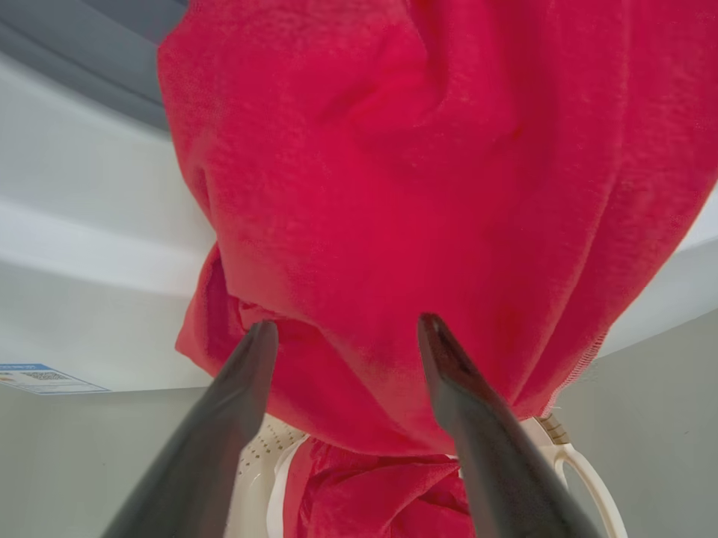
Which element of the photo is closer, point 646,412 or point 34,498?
point 34,498

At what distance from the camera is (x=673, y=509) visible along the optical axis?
36.8cm

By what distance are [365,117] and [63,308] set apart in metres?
0.176

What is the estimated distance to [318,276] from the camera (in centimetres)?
10.6

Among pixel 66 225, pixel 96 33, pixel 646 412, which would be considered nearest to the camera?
pixel 96 33

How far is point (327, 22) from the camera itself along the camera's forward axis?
8.2 cm

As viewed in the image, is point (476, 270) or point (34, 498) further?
point (34, 498)

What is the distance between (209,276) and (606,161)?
0.134 metres

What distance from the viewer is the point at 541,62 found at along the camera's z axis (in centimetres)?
8.8

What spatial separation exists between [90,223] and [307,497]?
21.2cm

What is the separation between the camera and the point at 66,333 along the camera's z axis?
204 mm

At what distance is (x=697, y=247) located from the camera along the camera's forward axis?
0.628 feet

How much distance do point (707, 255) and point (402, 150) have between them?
0.707ft

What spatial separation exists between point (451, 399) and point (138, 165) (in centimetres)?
12.3

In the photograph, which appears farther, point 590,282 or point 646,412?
point 646,412

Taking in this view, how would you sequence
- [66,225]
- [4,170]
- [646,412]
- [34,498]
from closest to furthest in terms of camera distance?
[4,170], [66,225], [34,498], [646,412]

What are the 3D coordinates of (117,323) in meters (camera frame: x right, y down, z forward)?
(-0.133, 0.030, 0.199)

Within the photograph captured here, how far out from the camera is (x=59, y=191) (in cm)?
12.6

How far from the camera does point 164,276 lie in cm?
16.5

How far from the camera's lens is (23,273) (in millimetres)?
142

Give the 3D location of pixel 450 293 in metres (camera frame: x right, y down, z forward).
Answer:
(0.031, 0.008, 0.124)

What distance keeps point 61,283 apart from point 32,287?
1.4 cm

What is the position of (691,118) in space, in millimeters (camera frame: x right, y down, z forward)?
(90, -41, 94)
